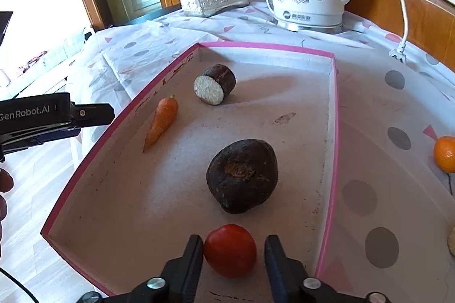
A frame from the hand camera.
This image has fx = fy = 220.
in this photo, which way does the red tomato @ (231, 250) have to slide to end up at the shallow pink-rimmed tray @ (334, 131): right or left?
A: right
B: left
A
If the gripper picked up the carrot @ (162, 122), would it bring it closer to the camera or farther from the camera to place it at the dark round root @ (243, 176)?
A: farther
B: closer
B
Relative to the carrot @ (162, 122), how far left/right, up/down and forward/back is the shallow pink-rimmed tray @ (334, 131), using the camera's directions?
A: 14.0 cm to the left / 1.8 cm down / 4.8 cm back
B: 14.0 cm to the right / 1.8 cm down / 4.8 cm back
B
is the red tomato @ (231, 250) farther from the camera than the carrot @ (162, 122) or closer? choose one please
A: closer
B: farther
A
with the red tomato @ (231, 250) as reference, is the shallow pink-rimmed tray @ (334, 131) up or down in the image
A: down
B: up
B
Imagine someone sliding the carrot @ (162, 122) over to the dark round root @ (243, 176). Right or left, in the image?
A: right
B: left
A
